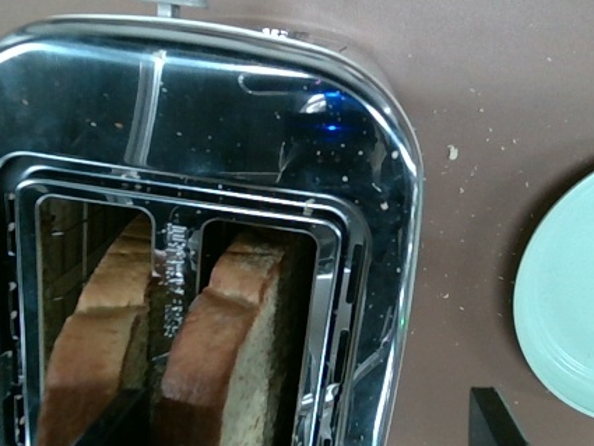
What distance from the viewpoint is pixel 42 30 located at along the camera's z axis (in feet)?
0.52

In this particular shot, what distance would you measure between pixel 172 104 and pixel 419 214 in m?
0.08

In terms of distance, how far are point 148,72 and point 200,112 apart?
1.8 centimetres

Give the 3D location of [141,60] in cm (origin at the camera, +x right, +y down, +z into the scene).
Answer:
(-4.4, -4.6, 15.6)

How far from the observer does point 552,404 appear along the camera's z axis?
1.271ft

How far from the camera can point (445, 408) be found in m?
0.40

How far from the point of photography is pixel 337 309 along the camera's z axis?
176 millimetres

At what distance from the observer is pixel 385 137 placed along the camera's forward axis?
15.5cm

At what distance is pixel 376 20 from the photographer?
314mm

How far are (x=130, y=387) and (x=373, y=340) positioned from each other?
0.246ft

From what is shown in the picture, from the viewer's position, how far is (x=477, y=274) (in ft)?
1.18

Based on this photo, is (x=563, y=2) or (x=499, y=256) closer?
(x=563, y=2)

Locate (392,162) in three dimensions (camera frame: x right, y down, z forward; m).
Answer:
(0.028, -0.018, 0.157)

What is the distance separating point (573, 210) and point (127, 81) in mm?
278

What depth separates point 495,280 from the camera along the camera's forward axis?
36.0 centimetres

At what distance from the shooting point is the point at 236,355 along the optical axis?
5.92 inches

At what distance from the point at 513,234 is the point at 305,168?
0.24 m

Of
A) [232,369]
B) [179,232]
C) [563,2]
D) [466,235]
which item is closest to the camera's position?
[232,369]

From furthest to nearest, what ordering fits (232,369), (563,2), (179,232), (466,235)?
1. (466,235)
2. (563,2)
3. (179,232)
4. (232,369)

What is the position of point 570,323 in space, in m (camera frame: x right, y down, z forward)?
(0.186, 0.069, 0.356)

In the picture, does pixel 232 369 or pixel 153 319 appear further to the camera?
pixel 153 319

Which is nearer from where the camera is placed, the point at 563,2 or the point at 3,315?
the point at 3,315

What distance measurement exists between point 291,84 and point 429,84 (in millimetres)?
195
